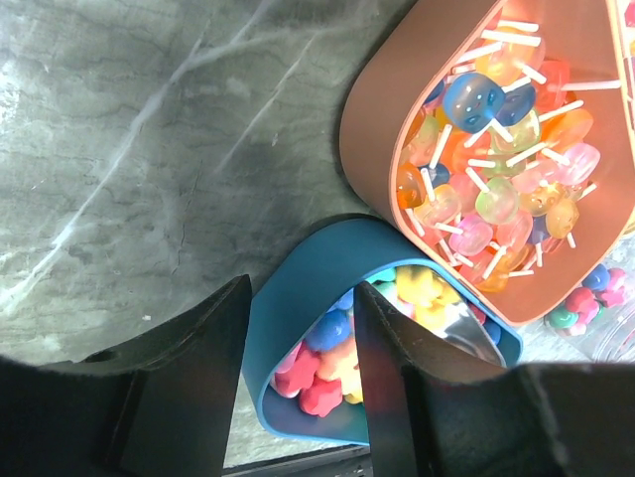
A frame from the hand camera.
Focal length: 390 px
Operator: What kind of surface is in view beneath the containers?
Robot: They are on a grey, stone-like surface.
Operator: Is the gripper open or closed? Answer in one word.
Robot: Open
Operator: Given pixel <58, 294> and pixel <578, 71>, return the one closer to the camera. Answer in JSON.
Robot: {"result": "pixel <58, 294>"}
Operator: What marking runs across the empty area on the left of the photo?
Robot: Pale, marble-like veins run diagonally across it.
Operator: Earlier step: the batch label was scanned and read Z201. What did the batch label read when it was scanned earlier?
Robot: The batch label read Z201.
